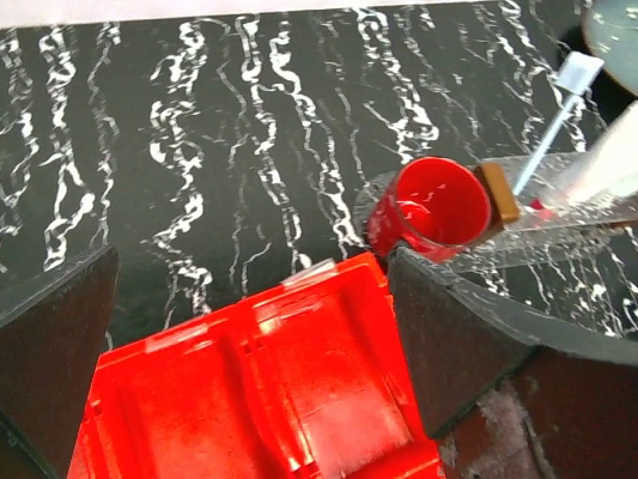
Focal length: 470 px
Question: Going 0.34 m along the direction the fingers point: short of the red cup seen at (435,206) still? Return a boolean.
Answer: False

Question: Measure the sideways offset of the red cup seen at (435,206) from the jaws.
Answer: Right 179 mm.

